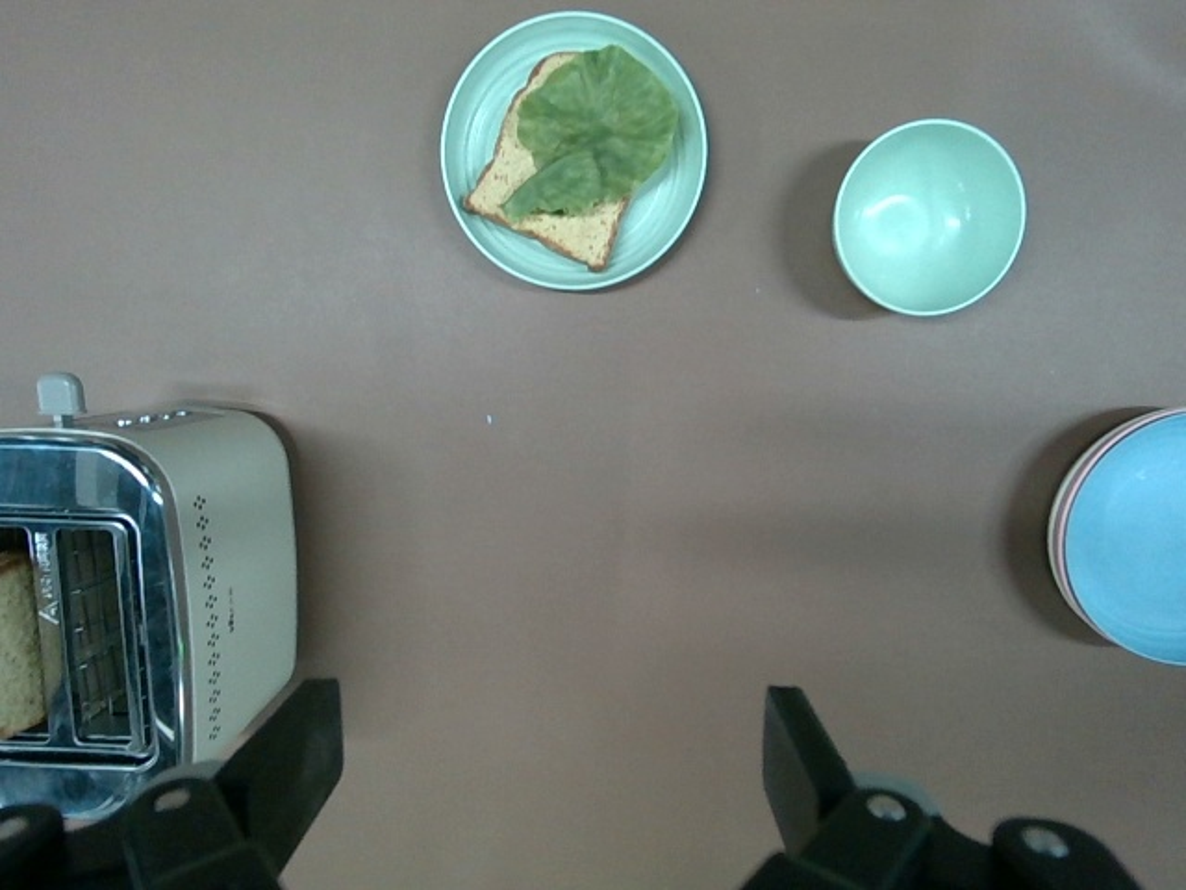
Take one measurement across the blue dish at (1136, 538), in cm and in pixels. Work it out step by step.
Physical size ≈ 16.8 cm
Edge pixels: (1116, 429), (1116, 644)
Size in pixels = 644 − 429 = 215 px
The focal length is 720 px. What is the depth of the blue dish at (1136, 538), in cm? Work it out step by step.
Depth = focal length × physical size ÷ size in pixels = 720 × 16.8 ÷ 215 = 56.3 cm
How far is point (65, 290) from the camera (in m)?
0.575
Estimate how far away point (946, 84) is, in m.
0.540
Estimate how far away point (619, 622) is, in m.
0.605
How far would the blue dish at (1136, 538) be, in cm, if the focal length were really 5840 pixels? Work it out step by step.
Depth = focal length × physical size ÷ size in pixels = 5840 × 16.8 ÷ 215 = 456.3 cm
